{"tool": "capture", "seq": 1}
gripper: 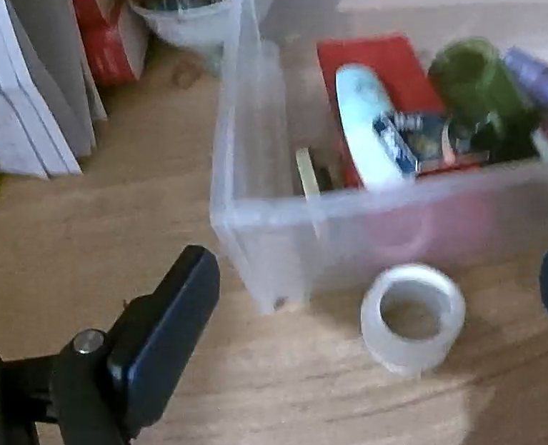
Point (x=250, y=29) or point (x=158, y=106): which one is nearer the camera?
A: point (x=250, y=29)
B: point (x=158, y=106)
A
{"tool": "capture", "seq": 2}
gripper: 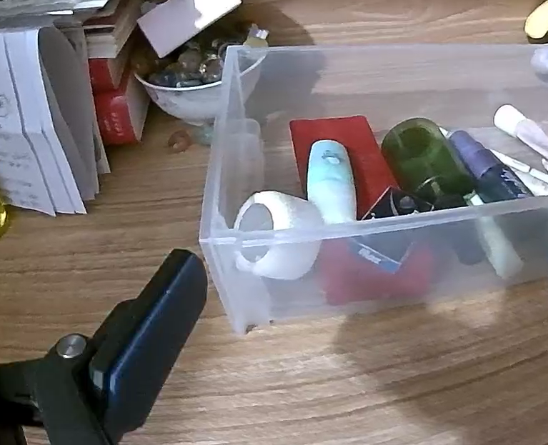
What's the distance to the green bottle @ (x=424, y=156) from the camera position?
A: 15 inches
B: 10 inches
B
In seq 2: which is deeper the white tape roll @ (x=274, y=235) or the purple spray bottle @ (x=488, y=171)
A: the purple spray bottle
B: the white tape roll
A
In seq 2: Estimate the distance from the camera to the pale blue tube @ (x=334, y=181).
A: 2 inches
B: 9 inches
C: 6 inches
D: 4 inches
B
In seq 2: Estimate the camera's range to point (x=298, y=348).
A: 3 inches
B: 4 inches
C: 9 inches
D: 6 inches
C
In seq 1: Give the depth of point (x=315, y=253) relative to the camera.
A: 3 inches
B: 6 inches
B
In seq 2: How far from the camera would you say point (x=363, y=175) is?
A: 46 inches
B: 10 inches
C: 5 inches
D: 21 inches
B
